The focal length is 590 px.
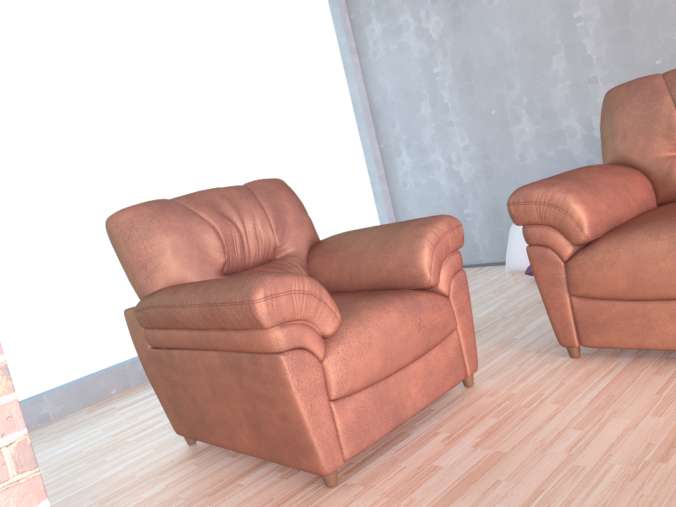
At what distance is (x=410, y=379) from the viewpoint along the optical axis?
6.04 feet

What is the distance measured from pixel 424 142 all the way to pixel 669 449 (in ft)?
10.9

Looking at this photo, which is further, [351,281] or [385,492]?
[351,281]

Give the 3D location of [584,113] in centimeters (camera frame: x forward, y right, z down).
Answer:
(358, 151, -86)

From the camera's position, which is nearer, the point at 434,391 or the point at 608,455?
the point at 608,455

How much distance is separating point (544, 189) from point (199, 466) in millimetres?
1517

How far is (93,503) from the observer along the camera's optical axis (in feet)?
6.20

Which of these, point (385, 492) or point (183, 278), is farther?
point (183, 278)

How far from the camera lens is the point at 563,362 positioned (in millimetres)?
2117

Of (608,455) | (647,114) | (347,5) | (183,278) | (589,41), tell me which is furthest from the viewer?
(347,5)

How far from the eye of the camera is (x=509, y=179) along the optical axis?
4041mm

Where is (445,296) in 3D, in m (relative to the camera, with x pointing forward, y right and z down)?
(2.02, 0.37, 0.15)

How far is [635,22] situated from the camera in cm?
326

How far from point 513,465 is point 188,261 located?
1.23m

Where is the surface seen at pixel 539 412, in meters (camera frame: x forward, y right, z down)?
(1.77, 0.61, 0.48)

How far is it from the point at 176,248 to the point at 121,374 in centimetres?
151

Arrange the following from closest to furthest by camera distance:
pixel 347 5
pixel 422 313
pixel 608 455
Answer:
pixel 608 455, pixel 422 313, pixel 347 5

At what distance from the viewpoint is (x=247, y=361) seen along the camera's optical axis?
1.62 m

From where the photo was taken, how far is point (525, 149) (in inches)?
154

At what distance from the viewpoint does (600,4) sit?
11.1 feet

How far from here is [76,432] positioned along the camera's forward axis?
2.69 m

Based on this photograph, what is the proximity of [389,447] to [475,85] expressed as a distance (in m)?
2.98

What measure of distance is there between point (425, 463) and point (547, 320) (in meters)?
1.28
